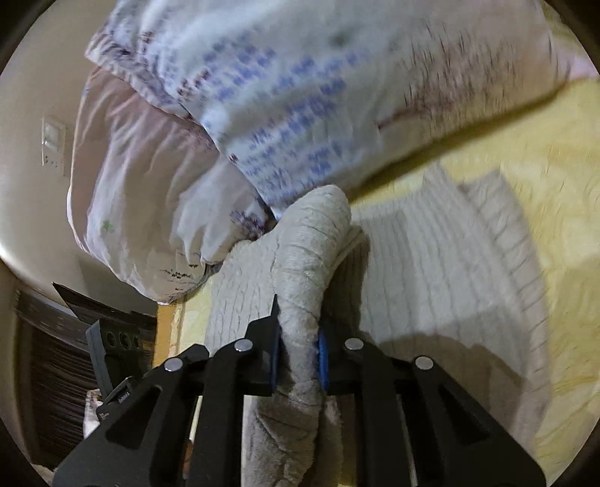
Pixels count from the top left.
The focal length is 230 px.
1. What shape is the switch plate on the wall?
Rectangular
2. How far are the point at pixel [311, 259] and the knit at pixel [450, 270] from each other in centimetres?
8.0
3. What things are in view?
Pillows, ribbed grey fabric, yellow bedding, a wall switch, a black gripper
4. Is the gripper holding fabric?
Yes
